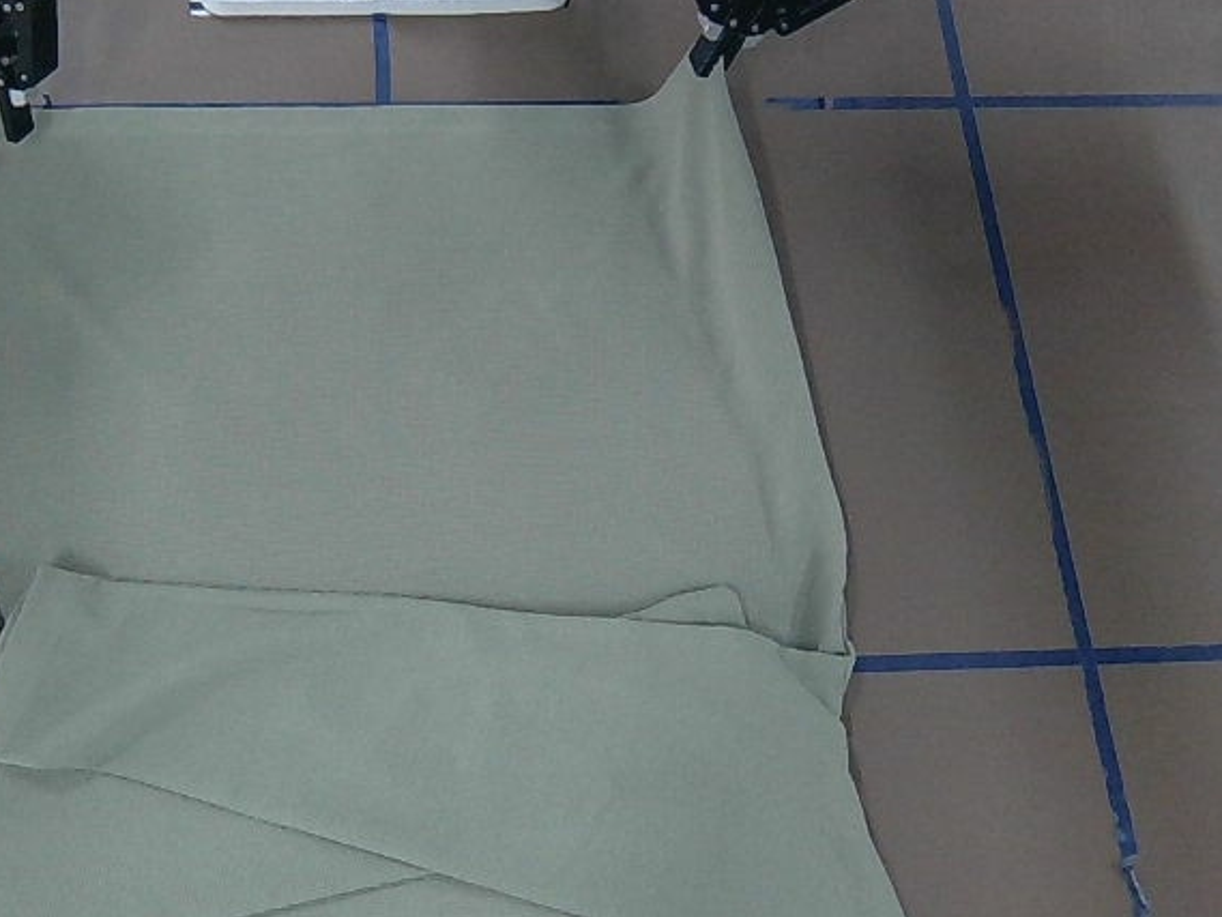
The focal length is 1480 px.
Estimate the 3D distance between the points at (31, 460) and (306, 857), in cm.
29.0
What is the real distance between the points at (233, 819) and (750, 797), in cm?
28.0
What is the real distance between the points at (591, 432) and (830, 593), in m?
0.170
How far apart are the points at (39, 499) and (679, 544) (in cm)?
37.7
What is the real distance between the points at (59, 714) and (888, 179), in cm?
63.0
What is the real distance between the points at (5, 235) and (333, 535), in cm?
29.2
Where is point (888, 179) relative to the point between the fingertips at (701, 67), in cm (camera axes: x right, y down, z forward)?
13.3, 6.1, 4.9
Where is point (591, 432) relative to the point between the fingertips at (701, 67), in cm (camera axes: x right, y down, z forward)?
-7.3, 23.5, -4.9
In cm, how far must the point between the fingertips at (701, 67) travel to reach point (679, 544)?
31.1
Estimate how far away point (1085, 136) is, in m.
1.015
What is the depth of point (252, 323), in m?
0.921
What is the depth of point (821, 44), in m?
1.037
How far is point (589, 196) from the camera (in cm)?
97.1
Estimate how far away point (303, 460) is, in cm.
88.4
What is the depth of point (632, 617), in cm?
84.1
